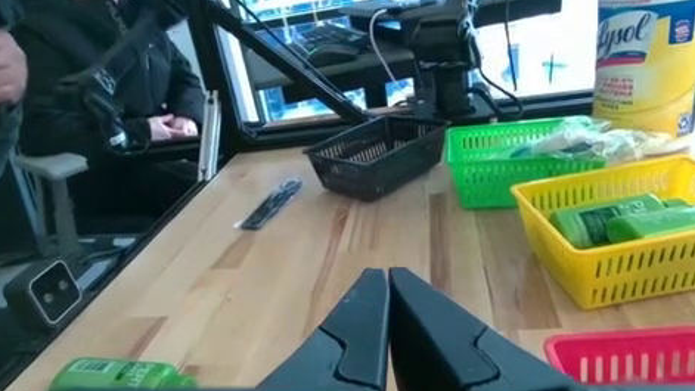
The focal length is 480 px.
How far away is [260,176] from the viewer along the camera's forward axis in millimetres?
699

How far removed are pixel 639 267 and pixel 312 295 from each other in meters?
0.24

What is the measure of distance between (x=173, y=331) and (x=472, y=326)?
0.37 m

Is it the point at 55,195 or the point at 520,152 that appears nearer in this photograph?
the point at 520,152

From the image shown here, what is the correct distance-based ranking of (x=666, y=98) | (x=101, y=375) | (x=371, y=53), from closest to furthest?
(x=101, y=375)
(x=666, y=98)
(x=371, y=53)

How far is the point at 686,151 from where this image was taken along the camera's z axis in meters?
0.54

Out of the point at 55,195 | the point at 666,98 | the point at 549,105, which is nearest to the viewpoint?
the point at 666,98

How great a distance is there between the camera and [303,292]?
0.41 m

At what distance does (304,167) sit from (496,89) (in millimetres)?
332

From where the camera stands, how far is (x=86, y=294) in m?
0.45

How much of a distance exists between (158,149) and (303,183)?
0.37 meters

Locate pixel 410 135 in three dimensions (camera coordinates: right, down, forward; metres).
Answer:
(0.088, -0.084, 0.670)

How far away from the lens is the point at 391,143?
27.13 inches

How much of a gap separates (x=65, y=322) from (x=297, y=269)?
20.9 centimetres

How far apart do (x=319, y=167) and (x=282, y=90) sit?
491 millimetres

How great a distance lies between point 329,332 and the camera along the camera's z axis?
0.238ft

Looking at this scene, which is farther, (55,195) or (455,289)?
(55,195)

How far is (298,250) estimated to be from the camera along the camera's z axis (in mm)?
484

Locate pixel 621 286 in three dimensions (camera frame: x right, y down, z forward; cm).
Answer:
(18.8, 6.3, 32.6)

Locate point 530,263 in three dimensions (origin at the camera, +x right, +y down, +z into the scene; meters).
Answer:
(0.153, 0.057, 0.401)

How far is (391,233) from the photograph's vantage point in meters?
0.48

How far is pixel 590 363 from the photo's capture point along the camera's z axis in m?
0.24
